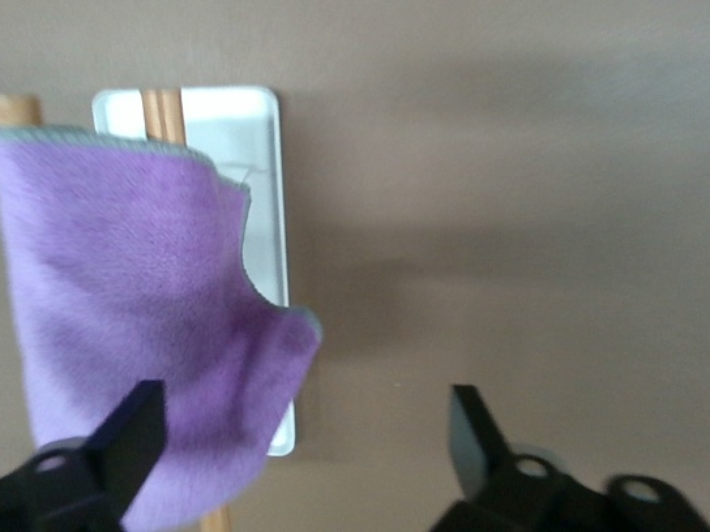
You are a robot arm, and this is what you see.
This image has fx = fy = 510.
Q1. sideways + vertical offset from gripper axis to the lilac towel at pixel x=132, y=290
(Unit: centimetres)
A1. 6.3cm to the left / 3.8cm up

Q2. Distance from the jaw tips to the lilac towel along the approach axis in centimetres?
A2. 1.6cm

